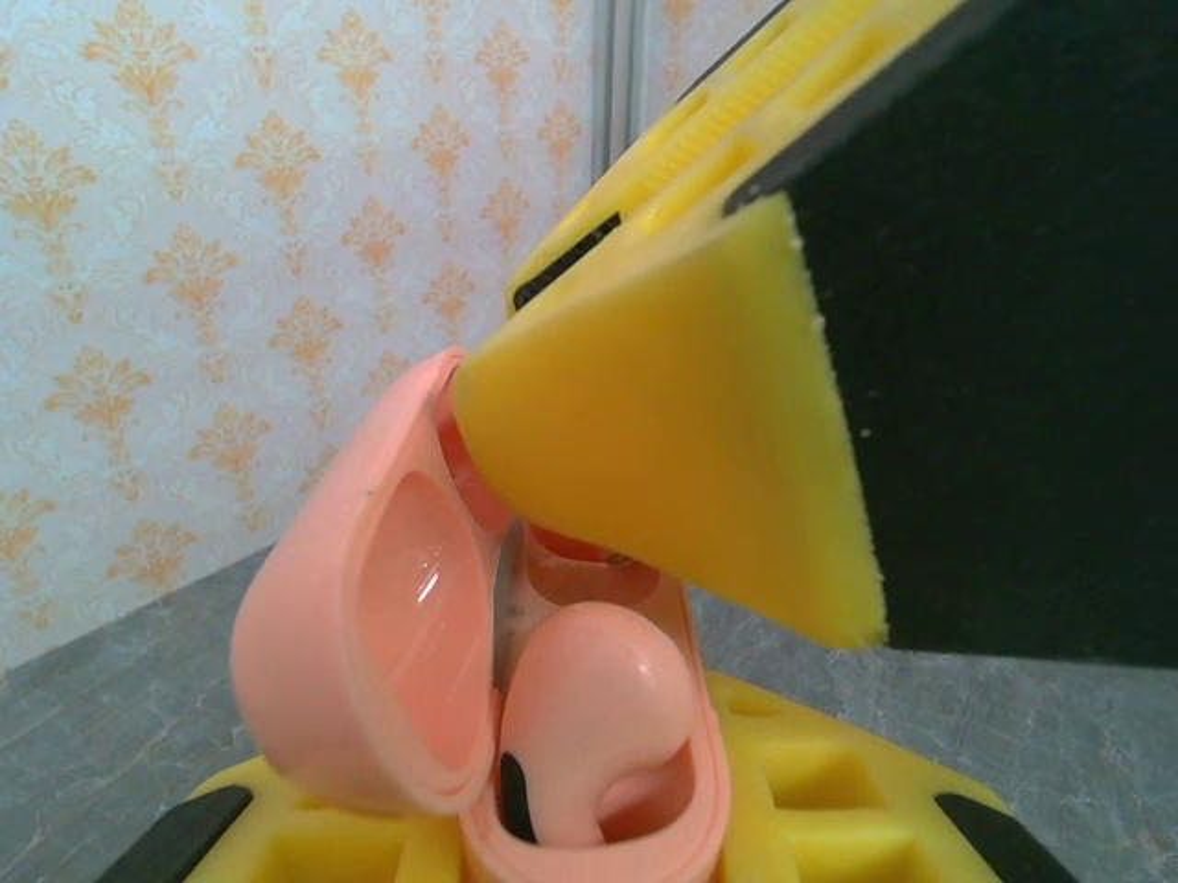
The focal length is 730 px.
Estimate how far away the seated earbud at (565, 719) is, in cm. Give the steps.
Actual size ~ 1.4 cm
Opposite edges: (506, 696), (667, 760)
Apparent size = sqrt((667 - 506)**2 + (760 - 696)**2) = 173 px
Depth = focal length * actual size / apparent size = 730 * 1.4 / 173 = 5.9 cm
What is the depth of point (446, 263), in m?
0.627
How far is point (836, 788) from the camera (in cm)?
6.5
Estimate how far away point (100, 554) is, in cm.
47.6
